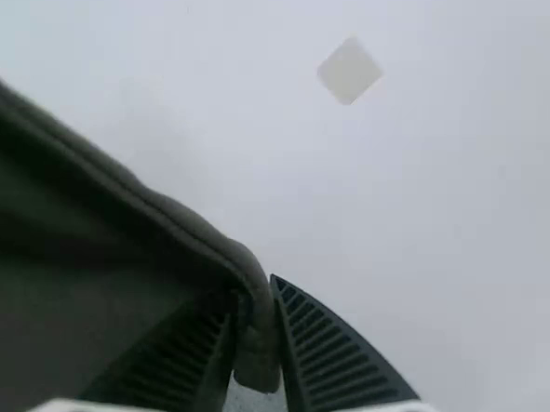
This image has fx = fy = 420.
Of the point at (253, 176) and the point at (493, 148), the camera is closer to the point at (493, 148).
Of the point at (335, 69) and the point at (99, 124), the camera is closer to the point at (335, 69).
Measured in 3D, the distance from the point at (470, 270) to the point at (99, 124) is 56.1 cm.
Seen from the camera, the point at (412, 155) lies at a depth of 54.1 cm.
The Euclidean distance from the point at (253, 176) to the point at (493, 148) measures 31.5 cm.
Measured point to point, the point at (160, 25) and the point at (335, 69) are 23.7 cm apart.
Seen from the camera, the point at (470, 270) lies at a depth of 55.3 cm.
The estimated depth of the point at (160, 25) from the camera is 56.2 cm.
